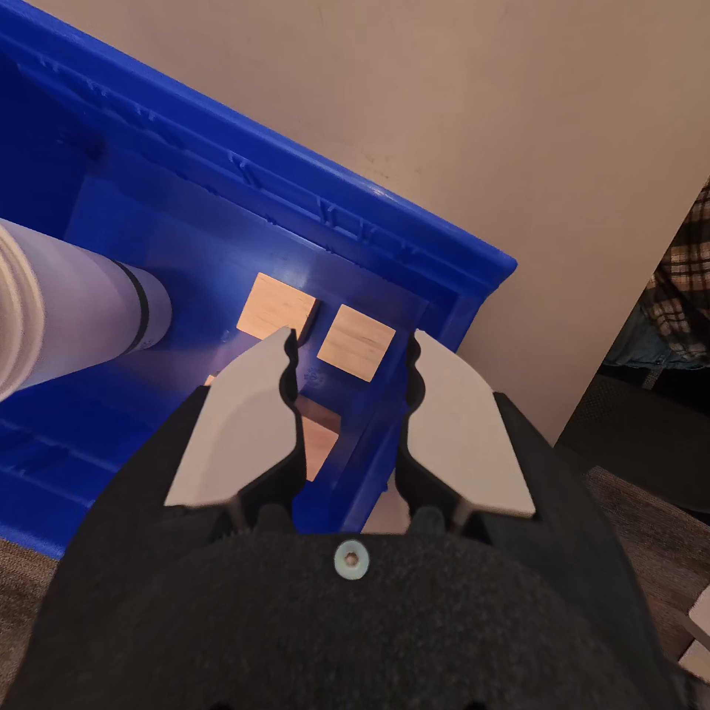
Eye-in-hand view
In the real scene, the chair at (634, 422) and the blue bin at (384, 215) are separated by 334 mm, point to point.
The blue bin at (384, 215) sits 134 mm from the camera.
Measured from the camera, the chair at (634, 422) is 294 mm away.
The distance from the camera to the spot at (433, 310) is 212 mm.
Measured from the camera, the spot at (457, 368) is 101 mm away.
